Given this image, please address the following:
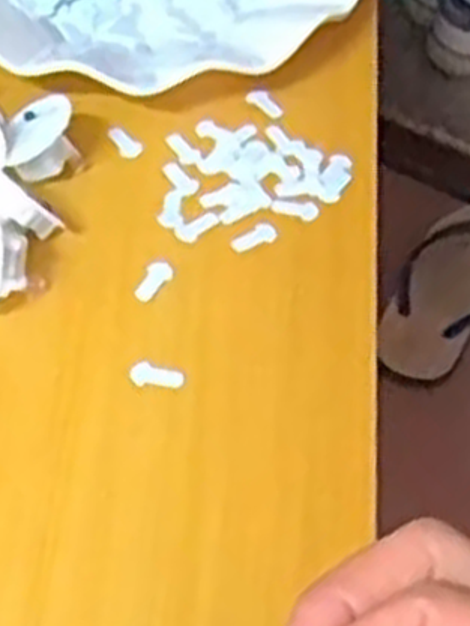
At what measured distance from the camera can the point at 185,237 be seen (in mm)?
414

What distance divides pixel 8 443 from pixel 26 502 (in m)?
0.022

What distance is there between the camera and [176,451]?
1.177 ft

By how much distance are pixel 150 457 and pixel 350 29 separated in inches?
8.13

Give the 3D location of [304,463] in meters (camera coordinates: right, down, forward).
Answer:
(0.021, 0.046, 0.357)

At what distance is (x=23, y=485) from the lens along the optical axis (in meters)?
0.349

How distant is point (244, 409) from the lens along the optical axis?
0.369 metres

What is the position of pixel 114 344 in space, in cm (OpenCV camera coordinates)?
(-3.9, 1.0, 38.3)

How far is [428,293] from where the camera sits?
111.3cm

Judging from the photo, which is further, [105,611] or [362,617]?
[105,611]

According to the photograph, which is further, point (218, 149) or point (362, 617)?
point (218, 149)

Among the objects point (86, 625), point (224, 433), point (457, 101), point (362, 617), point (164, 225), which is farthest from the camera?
point (457, 101)

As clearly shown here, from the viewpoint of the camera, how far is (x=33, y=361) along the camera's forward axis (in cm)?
37.7

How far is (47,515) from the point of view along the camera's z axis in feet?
1.126

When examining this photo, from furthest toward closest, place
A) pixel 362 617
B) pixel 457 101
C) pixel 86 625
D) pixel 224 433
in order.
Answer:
1. pixel 457 101
2. pixel 224 433
3. pixel 86 625
4. pixel 362 617

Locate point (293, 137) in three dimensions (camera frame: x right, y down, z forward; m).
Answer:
(0.022, -0.065, 0.447)

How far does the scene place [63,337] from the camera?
385 millimetres

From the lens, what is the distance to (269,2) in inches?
19.28

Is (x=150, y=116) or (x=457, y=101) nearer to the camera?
(x=150, y=116)

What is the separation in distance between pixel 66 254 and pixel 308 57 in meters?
0.131

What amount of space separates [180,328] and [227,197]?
62 mm

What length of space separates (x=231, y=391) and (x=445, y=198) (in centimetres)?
89.9

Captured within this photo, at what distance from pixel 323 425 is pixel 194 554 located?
6.0cm
